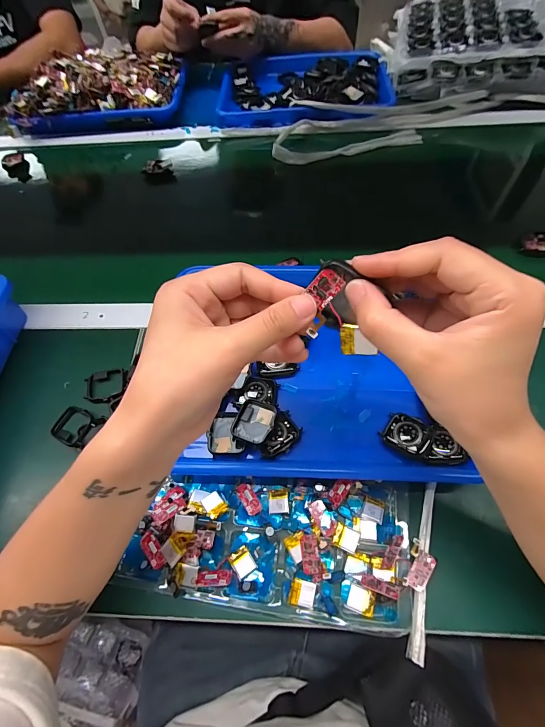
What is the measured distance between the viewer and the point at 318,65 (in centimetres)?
70.7

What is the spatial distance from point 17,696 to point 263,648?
30.2 cm

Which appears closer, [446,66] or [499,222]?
[446,66]

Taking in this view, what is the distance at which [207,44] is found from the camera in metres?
0.68

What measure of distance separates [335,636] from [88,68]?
103.5cm

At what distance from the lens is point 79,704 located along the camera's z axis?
2.155ft

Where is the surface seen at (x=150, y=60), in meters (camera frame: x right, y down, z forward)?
(-0.253, -0.628, 0.729)

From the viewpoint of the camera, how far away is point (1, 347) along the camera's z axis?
405mm

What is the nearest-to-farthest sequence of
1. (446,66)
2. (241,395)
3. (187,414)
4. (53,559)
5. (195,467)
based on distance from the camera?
1. (187,414)
2. (53,559)
3. (195,467)
4. (241,395)
5. (446,66)

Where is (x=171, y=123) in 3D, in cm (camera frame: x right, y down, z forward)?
(-20.1, -47.5, 69.6)

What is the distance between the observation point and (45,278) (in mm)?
1380

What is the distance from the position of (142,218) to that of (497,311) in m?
1.71

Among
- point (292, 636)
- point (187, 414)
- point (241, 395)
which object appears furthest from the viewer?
point (292, 636)

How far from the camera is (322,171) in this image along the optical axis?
6.209 ft

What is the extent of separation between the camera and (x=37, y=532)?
209 mm

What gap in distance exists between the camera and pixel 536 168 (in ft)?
4.56

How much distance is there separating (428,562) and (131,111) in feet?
2.75

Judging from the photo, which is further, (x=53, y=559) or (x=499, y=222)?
(x=499, y=222)

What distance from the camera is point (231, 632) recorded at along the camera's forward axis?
0.43 metres

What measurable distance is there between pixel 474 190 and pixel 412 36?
4.573ft

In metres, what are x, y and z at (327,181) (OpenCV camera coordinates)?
(0.301, -0.998, 1.929)

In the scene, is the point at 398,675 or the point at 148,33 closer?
the point at 398,675

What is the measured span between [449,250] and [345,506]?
0.24m
